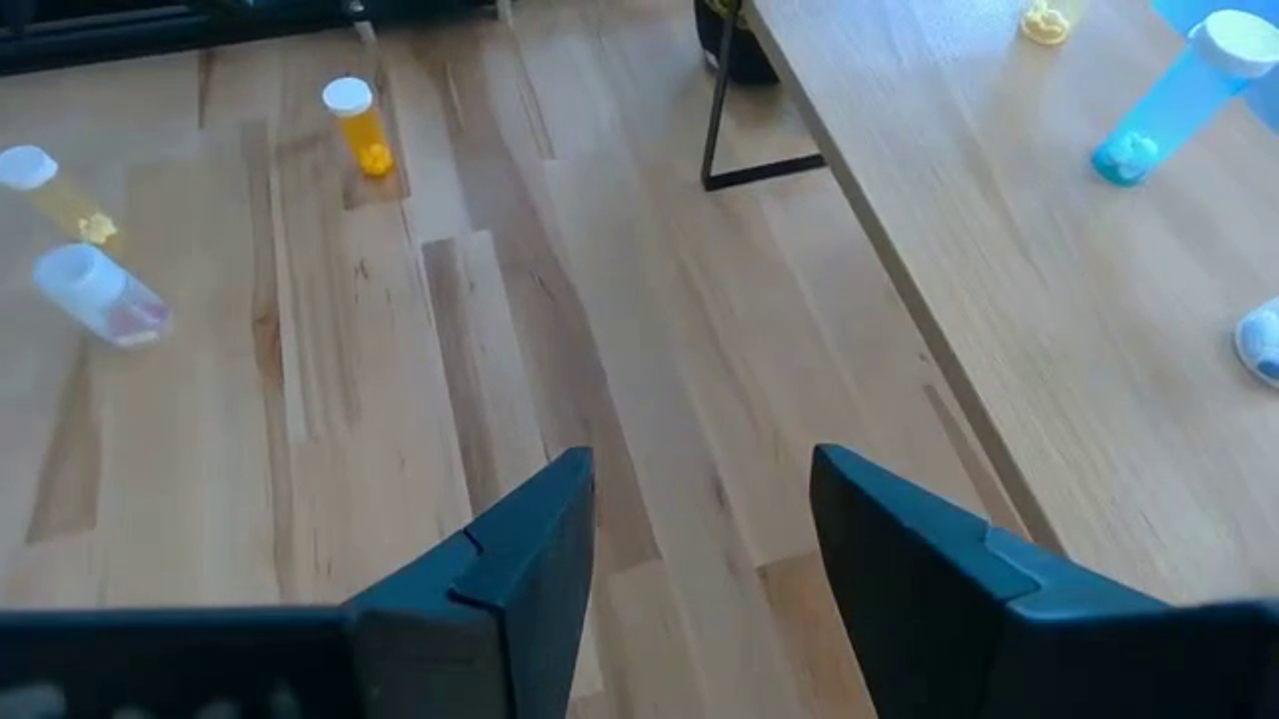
Is the small white-capped bottle seen at (86,282)'s width bigger than 0.84 inches?
=> Yes.
Estimate depth: the small white-capped bottle seen at (86,282). Measure in inches. No need to be exact.
=> 13 inches.
Compare the depth of the white cap seen at (28,168) and the blue bottle seen at (1228,58); which is closer to the camera?
=> The blue bottle.
